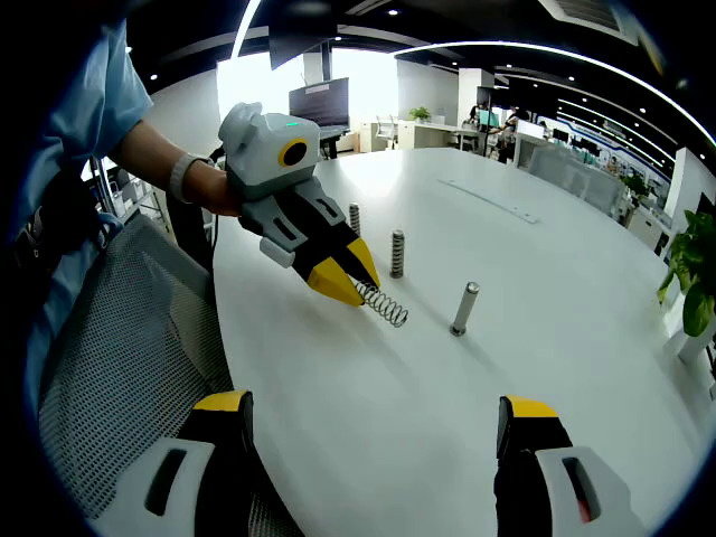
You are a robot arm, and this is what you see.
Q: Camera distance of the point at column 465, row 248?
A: 332mm
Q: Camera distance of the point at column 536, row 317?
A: 226mm
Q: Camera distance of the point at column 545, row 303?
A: 240mm
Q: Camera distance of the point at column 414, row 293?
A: 264mm
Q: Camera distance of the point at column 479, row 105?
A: 2629mm
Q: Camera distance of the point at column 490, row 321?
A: 227mm
